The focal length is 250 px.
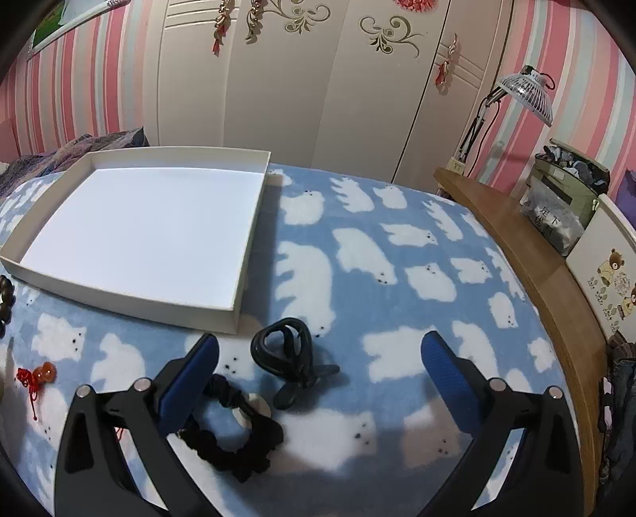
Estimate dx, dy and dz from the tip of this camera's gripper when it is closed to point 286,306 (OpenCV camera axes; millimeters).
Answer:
(-25, -2, 55)

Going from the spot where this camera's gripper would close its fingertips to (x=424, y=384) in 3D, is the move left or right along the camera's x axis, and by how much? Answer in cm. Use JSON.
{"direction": "right", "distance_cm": 7.9}

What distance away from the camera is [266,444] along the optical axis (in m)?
0.10

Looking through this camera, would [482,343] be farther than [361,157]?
No

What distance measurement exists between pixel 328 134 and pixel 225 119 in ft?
1.43

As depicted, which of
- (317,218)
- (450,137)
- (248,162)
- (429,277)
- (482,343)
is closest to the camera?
(482,343)

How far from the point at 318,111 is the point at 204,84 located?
19.02 inches

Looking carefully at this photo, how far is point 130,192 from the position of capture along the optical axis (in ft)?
0.77

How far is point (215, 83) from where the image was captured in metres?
0.70

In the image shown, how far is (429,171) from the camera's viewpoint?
3.541 feet

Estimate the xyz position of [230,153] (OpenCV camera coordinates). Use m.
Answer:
(-0.116, -0.142, 0.287)

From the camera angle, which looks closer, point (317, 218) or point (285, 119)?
point (317, 218)

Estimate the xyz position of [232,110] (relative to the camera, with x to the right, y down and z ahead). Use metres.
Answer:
(-0.344, -0.603, 0.800)

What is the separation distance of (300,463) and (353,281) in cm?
15.2

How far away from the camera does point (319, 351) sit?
0.16 meters

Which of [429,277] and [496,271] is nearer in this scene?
[429,277]

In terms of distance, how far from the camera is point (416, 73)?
729mm

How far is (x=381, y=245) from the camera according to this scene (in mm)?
254

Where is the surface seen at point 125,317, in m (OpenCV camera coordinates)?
(-0.149, 0.044, 0.141)

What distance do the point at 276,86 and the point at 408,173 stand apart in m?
0.73

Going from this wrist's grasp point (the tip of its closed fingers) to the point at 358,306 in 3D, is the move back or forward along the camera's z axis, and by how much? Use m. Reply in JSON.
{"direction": "forward", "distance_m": 0.067}

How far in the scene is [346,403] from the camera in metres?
0.14

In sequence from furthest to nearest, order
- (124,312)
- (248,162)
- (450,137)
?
(450,137), (248,162), (124,312)

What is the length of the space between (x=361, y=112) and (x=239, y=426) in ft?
3.48

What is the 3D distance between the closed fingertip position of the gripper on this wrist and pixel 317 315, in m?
0.06

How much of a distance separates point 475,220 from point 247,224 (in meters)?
0.38

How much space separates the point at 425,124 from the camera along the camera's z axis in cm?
90.2
